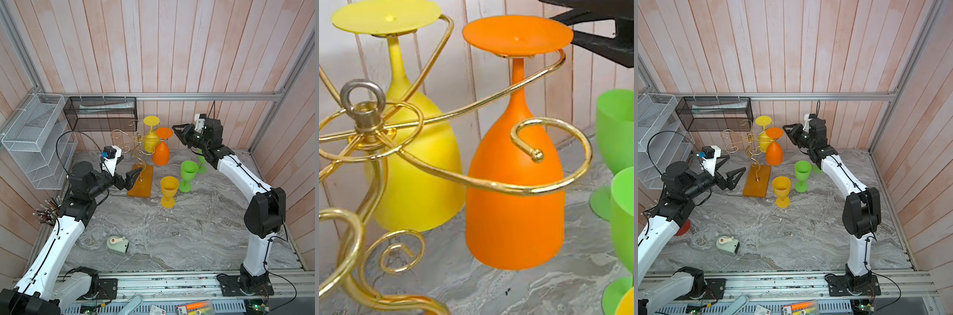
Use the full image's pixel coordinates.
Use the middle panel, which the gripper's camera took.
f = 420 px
In the comparison between the surface at (593, 94) and the surface at (617, 40), the closer to the camera is the surface at (617, 40).
Going straight from the surface at (488, 280) to the surface at (601, 289) covers 13.8 cm.
Between the surface at (601, 289) and the surface at (375, 103), the one more in the foreground is the surface at (375, 103).
From the viewpoint of this photo, the surface at (441, 266) is 57.8 cm away.
